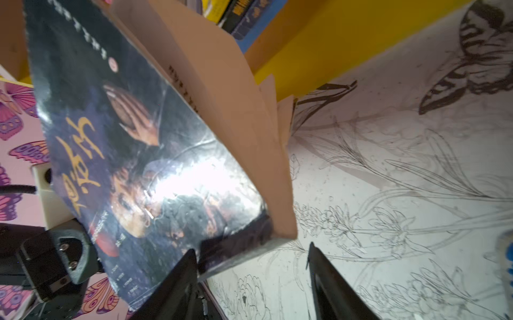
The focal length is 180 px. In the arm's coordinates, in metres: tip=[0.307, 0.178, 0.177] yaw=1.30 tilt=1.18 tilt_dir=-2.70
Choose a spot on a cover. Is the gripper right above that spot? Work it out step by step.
Cover: pixel (152, 183)
Spot straight below the gripper: (249, 259)
Gap right in the image ≈ -0.028 m
Gap up in the image ≈ 0.037 m
Image right, in the arm's axes = (cos(yaw), sin(yaw)) = (cos(1.30), sin(1.30)) = (0.267, 0.964)
Image up, in the arm's axes = (-sin(yaw), cos(yaw)) = (-0.964, 0.267)
Move = gap right * image right + gap up * image up = -0.028 * (0.267, 0.964) + 0.037 * (-0.964, 0.267) = (-0.043, -0.017) m
Target = tip + move = (0.307, 0.178) + (-0.043, -0.017) = (0.264, 0.161) m
Distance to move = sqrt((-0.043)^2 + (-0.017)^2) = 0.046 m
Lined up (within 0.02 m)? 0.046 >= 0.02, so no
